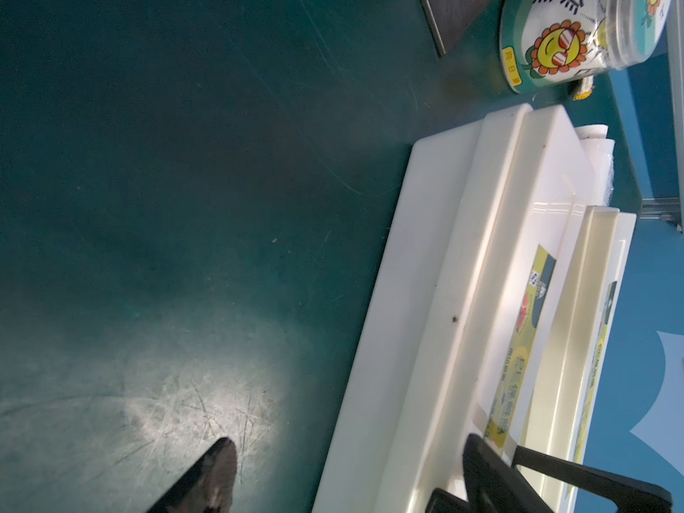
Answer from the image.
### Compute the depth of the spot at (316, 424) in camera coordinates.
Around 18.7 cm

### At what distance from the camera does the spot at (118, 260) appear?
Around 12.0 cm

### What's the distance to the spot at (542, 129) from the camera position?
Around 13.8 cm

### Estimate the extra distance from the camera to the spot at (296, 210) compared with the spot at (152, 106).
Around 4.0 cm

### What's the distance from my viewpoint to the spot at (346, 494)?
Around 16.7 cm

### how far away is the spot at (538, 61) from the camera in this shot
Around 23.2 cm

